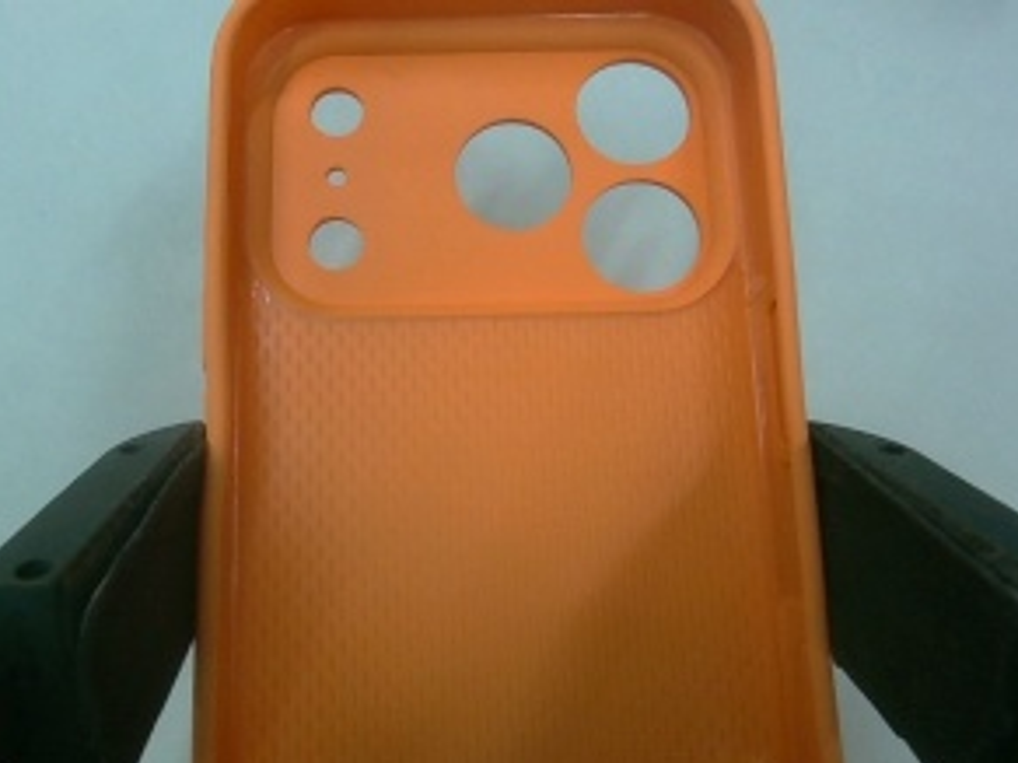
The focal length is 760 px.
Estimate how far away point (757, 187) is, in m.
0.092
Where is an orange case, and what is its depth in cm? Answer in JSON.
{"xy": [515, 645], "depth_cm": 8.8}
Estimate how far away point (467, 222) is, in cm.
9.7
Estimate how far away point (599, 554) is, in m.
0.090
